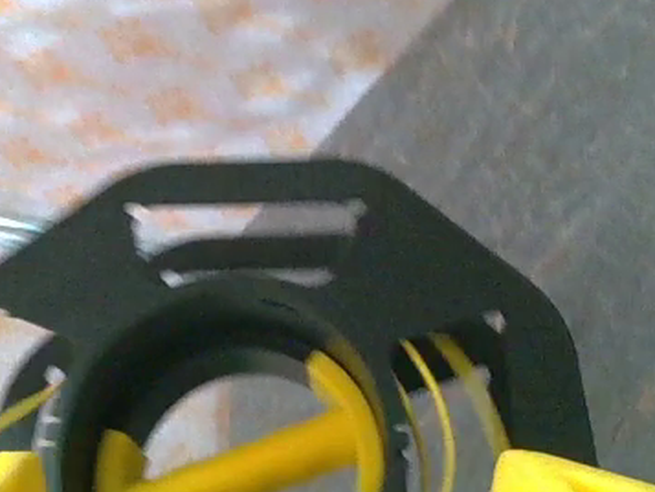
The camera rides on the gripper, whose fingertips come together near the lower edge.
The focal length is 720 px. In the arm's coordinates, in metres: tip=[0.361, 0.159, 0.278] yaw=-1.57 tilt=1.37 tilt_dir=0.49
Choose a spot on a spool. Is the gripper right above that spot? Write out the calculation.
Spool: pixel (259, 259)
Where the gripper would land: right of the image
Gap right in the image ≈ -0.187 m
Gap up in the image ≈ 0.152 m
Image right, in the arm's axes = (cos(yaw), sin(yaw)) = (cos(-1.57), sin(-1.57)) = (0.001, -1.000)
Image up, in the arm's axes = (-sin(yaw), cos(yaw)) = (1.000, 0.001)
Move = gap right * image right + gap up * image up = -0.187 * (0.001, -1.000) + 0.152 * (1.000, 0.001) = (0.152, 0.187) m
New position = tip + move = (0.361, 0.159) + (0.152, 0.187) = (0.513, 0.346) m
Distance to move = sqrt(0.152^2 + 0.187^2) = 0.241 m
Lined up (within 0.02 m)? 0.241 >= 0.02, so no
